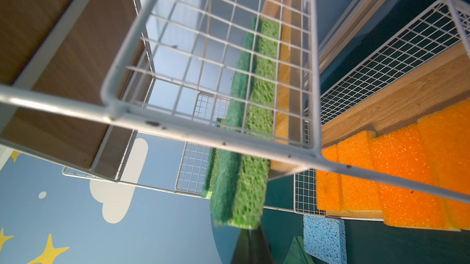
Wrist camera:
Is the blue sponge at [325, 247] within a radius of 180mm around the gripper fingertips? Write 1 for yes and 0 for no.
0
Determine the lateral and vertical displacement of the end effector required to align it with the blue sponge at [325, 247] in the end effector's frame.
right by 156mm; down by 266mm
